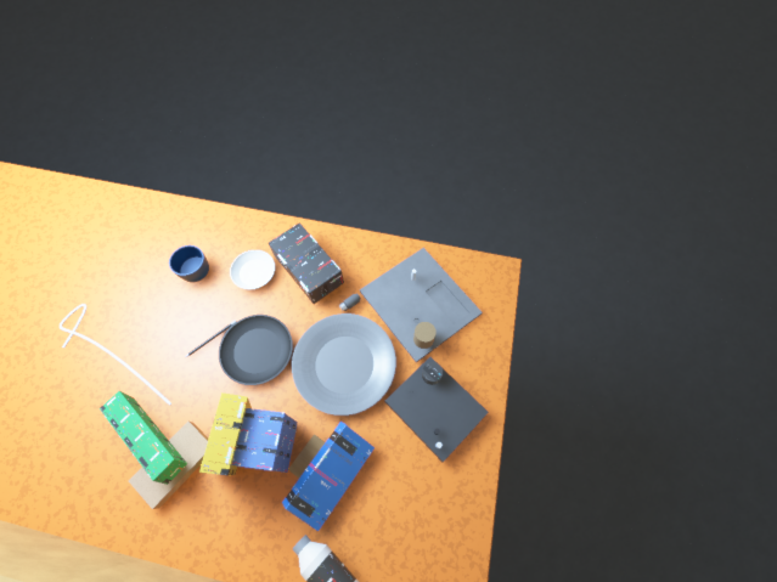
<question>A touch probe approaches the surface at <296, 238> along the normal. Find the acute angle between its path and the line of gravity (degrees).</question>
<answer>0</answer>
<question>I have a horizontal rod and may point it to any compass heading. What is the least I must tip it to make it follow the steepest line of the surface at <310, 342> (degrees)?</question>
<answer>23</answer>
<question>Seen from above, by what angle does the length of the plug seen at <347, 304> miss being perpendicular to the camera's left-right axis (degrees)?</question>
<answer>52</answer>
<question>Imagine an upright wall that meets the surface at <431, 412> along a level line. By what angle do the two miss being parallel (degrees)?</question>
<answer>90</answer>
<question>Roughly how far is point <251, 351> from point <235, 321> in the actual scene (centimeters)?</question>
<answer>8</answer>
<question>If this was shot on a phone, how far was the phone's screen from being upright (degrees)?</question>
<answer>65</answer>
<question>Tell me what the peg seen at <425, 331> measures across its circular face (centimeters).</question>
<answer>4</answer>
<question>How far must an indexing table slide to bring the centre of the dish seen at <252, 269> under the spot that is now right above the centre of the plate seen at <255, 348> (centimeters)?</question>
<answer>18</answer>
